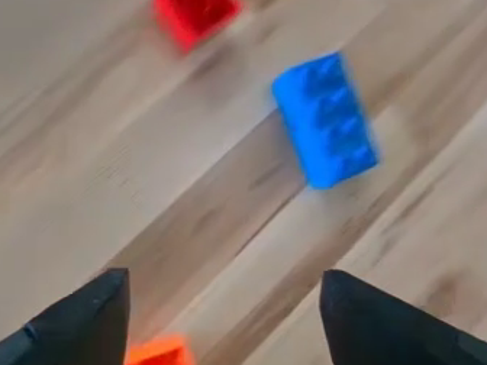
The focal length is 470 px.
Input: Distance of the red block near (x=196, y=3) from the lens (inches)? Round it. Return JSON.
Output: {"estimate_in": 9}
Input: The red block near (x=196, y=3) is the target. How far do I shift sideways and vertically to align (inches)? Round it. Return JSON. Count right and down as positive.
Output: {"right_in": 0, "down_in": -3}
